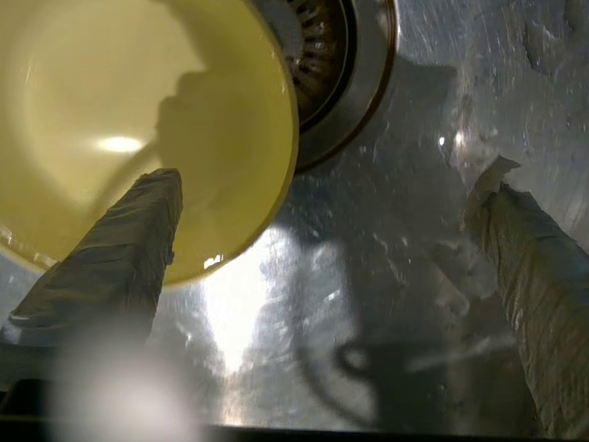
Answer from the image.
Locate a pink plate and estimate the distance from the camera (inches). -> Not in this picture
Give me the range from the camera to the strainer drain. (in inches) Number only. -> 6.8
